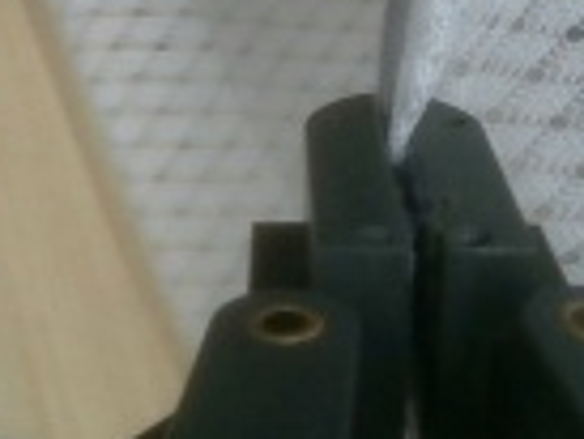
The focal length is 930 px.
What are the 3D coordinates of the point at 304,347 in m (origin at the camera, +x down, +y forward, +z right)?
(0.009, 0.070, 0.001)

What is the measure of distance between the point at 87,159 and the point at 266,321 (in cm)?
10.9

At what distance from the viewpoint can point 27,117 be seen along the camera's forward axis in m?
0.175

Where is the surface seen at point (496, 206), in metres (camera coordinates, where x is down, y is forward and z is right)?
(-0.001, 0.085, 0.019)

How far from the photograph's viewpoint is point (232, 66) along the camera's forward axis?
178mm

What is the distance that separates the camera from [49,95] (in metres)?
0.176

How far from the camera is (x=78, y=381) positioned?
171 millimetres

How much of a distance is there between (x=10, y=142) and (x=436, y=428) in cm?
11.7

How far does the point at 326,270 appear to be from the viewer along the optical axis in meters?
0.081

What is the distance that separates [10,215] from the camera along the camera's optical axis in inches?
6.80

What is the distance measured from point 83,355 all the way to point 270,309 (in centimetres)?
10.5

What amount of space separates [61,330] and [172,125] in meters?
0.042

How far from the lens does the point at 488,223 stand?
0.083m

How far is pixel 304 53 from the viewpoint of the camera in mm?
181

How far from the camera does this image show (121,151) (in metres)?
0.175

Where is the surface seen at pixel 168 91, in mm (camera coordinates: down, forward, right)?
(-25, 176, -24)
